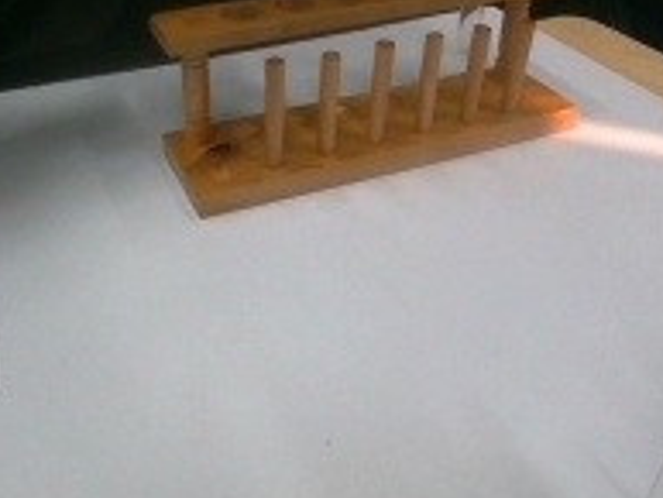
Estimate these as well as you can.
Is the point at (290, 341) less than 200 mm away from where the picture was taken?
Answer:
Nope.
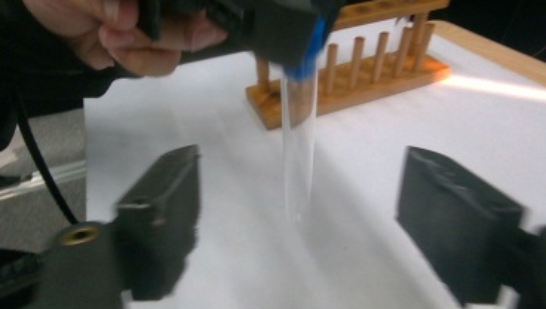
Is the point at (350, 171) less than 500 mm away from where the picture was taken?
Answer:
Yep.
